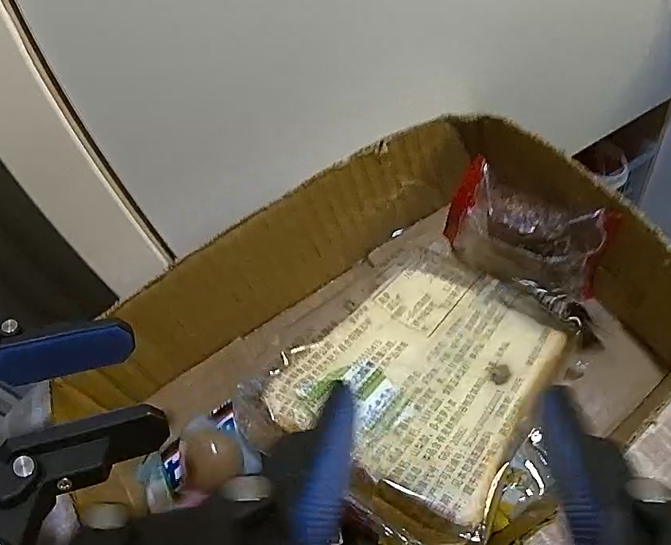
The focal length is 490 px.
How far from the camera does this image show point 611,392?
0.632ft

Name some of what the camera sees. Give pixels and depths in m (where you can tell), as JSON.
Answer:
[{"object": "red-ended clear packet", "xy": [535, 231]}, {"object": "cardboard box", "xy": [297, 223], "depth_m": 0.238}, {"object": "small black packet", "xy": [570, 318], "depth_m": 0.194}, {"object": "wrapped bread loaf", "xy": [439, 373], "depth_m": 0.157}]

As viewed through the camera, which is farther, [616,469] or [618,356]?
[618,356]

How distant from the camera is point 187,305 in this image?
0.23 meters

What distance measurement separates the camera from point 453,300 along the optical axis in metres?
0.18

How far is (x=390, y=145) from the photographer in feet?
0.78

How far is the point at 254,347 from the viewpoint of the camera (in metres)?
0.26

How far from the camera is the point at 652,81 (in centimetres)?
43.0

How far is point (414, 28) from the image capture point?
26.9 cm

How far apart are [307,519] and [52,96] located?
211 millimetres

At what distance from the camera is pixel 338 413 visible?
4.27 inches

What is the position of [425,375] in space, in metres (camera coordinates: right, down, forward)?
(0.029, 0.034, 0.156)

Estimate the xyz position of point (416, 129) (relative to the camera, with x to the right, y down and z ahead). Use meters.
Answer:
(0.039, -0.072, 0.238)

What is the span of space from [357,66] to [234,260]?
0.442 ft

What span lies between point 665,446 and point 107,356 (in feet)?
0.78

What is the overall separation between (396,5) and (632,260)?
0.625ft

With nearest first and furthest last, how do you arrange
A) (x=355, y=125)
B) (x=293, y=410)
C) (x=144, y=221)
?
(x=293, y=410) → (x=144, y=221) → (x=355, y=125)

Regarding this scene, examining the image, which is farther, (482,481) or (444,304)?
(444,304)
